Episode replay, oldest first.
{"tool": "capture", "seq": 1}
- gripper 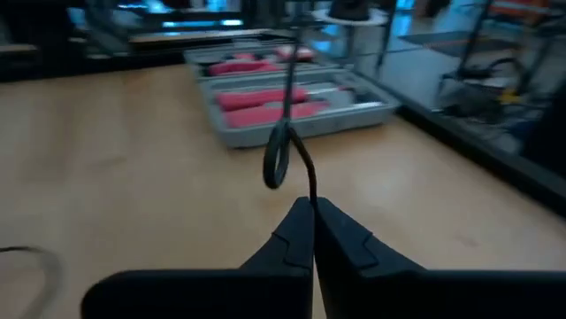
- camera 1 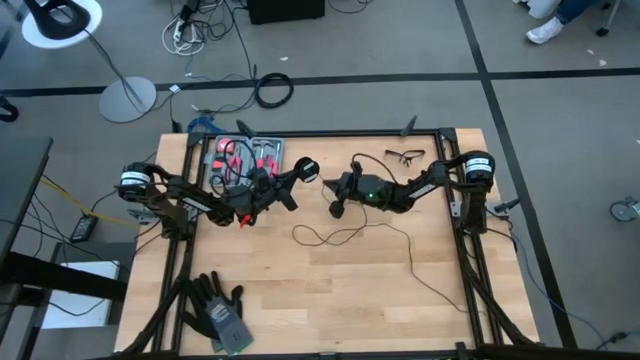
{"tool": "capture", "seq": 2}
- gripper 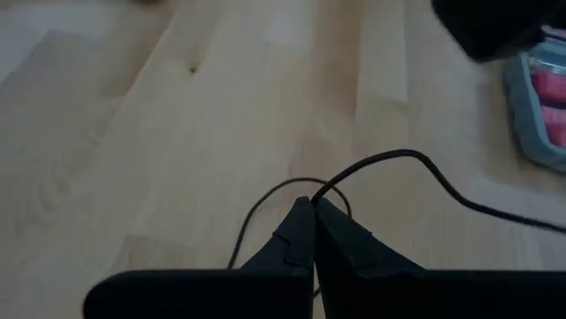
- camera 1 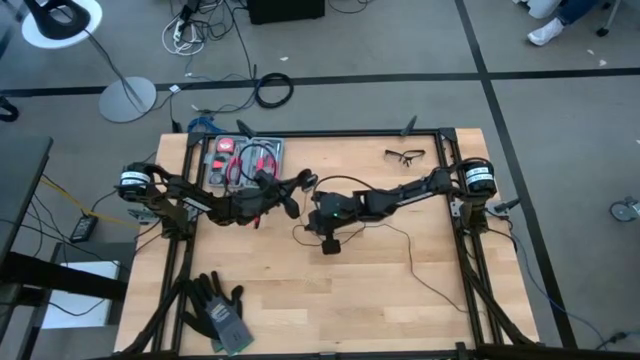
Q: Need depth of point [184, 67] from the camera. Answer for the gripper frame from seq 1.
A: 441 mm
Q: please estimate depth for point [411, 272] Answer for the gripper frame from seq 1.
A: 38 mm
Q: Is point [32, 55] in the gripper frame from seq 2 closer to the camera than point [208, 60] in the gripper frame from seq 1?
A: yes
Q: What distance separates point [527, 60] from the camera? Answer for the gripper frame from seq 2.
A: 245 mm
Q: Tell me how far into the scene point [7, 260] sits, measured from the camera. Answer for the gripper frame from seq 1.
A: 175 mm
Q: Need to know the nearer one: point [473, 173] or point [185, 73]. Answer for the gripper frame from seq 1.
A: point [473, 173]
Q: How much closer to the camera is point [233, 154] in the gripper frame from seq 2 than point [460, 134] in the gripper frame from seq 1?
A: 94 mm
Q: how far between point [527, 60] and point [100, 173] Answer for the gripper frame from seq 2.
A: 346 mm
